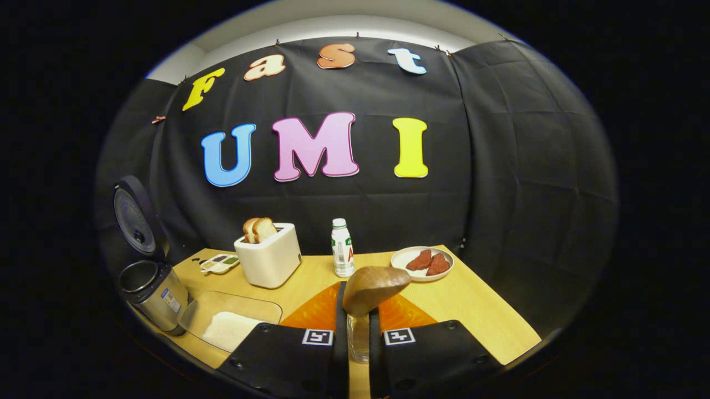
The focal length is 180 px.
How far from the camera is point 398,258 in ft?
1.858

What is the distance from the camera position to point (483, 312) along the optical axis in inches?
10.10

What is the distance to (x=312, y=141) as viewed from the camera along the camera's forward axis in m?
0.689

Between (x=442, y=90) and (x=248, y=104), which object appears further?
(x=442, y=90)

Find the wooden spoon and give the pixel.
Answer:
(373, 287)

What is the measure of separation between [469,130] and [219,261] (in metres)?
1.371

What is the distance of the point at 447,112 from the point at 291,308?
1.105 m

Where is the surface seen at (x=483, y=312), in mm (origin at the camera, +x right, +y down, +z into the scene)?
(293, 286, 257)

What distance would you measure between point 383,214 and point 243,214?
64.1 cm

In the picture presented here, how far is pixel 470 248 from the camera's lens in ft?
2.573

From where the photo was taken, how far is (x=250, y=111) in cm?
62.5

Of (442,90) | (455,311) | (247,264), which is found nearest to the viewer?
(455,311)

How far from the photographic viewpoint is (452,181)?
77.1 centimetres

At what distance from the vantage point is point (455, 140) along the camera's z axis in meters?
0.740

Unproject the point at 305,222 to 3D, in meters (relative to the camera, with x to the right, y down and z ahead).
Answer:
(-0.223, 0.091, 0.739)

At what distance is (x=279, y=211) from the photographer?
72.0 centimetres

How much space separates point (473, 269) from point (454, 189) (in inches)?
20.07

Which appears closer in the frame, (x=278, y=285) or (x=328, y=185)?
(x=278, y=285)
